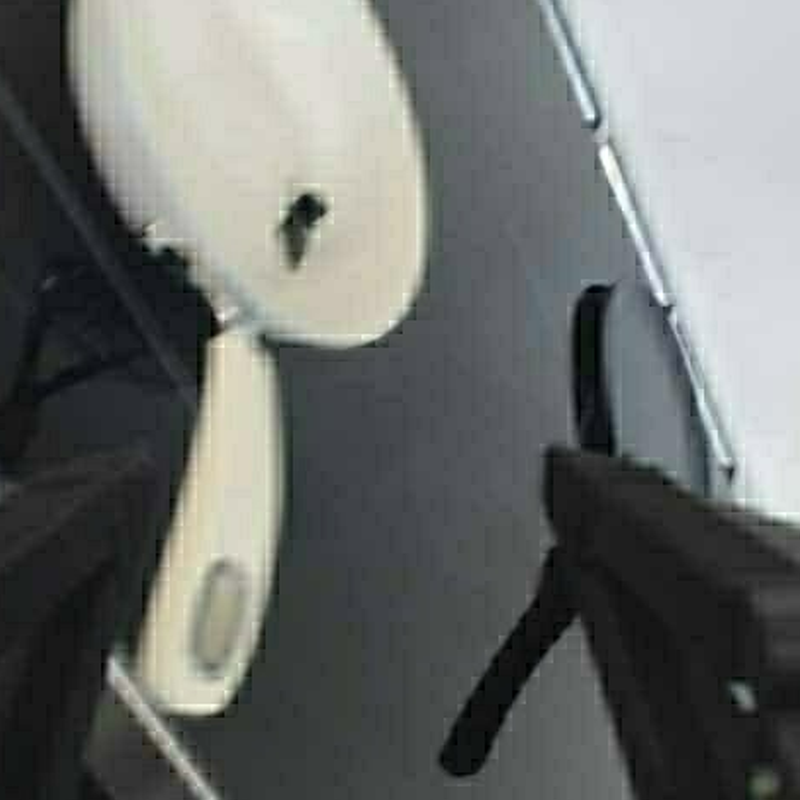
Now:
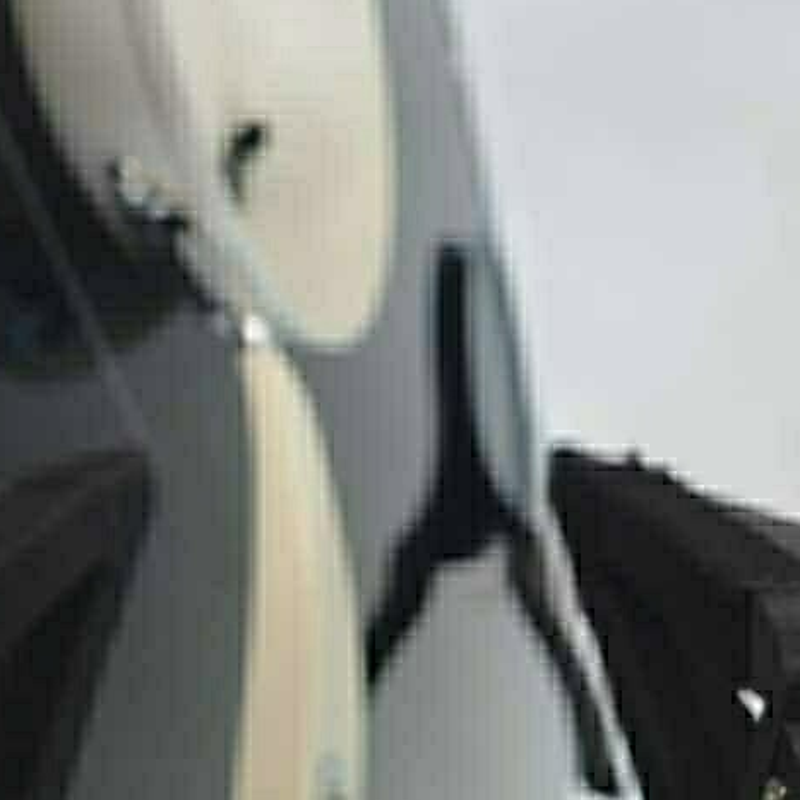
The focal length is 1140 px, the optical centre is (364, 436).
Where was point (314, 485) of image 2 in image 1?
[248, 419]
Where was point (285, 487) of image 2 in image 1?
[214, 415]
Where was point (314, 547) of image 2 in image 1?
[229, 454]
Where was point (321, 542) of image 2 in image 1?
[241, 453]
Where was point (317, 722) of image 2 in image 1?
[206, 560]
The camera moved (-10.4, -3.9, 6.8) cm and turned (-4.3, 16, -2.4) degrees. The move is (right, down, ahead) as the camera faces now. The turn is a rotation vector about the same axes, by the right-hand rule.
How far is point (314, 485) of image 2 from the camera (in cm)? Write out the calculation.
In image 1: (248, 419)
Lens distortion: small
Corrected for the turn = (248, 419) rotated by (4.3, -16, 2.4) degrees = (-91, 316)
Disparity in x = -91 - 314 = -405 px
Pixels from centre = -91 - 364 = -455 px
Depth = (focal length * move right - pixels from centre * move ahead) / disparity = (1140 * (-10.4) - (-455) * 6.8) / (-405) = (-11856 - (-3094)) / (-405) = -8762 / (-405) = 21.6 cm
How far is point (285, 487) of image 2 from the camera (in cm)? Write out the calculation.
In image 1: (214, 415)
Lens distortion: small
Corrected for the turn = (214, 415) rotated by (4.3, -16, 2.4) degrees = (-130, 309)
Disparity in x = -130 - 285 = -415 px
Pixels from centre = -130 - 364 = -494 px
Depth = (focal length * move right - pixels from centre * move ahead) / disparity = (1140 * (-10.4) - (-494) * 6.8) / (-415) = (-11856 - (-3359.2)) / (-415) = -8496.8 / (-415) = 20.5 cm
